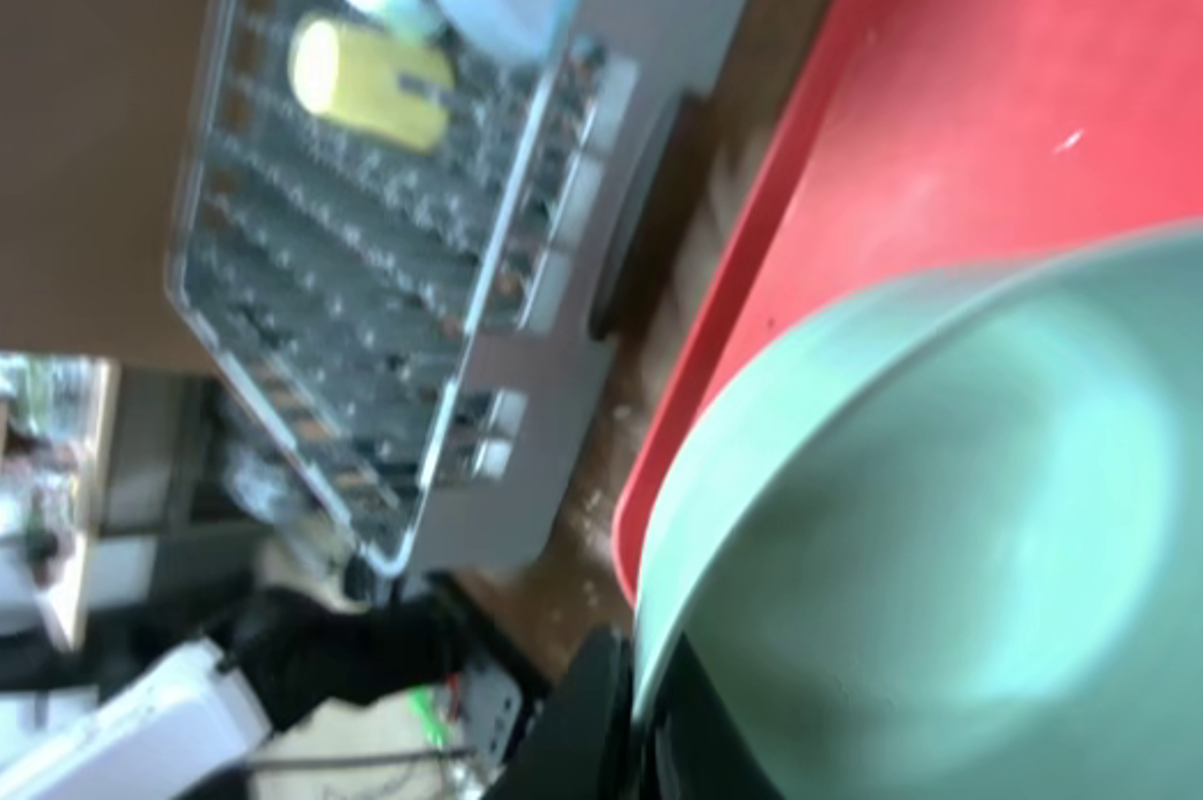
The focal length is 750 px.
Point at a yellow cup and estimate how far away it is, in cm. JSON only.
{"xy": [369, 79], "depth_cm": 48.6}
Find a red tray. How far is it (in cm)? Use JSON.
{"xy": [1038, 111], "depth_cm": 29.7}
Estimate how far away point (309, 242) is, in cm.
65.5
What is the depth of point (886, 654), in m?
0.133
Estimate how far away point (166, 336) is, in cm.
77.2
